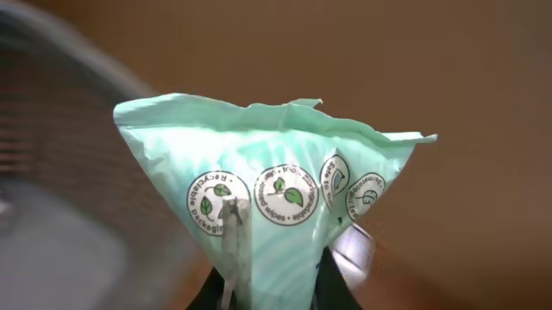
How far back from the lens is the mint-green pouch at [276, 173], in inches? Approximately 2.9 in.
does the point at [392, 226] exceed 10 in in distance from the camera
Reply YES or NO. YES
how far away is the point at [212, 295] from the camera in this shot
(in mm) Depth: 62 mm.
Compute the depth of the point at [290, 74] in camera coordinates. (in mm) The camera is 564 mm from the point at [290, 74].
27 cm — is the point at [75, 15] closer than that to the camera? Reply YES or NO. NO
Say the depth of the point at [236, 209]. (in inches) Estimated at 2.8 in.
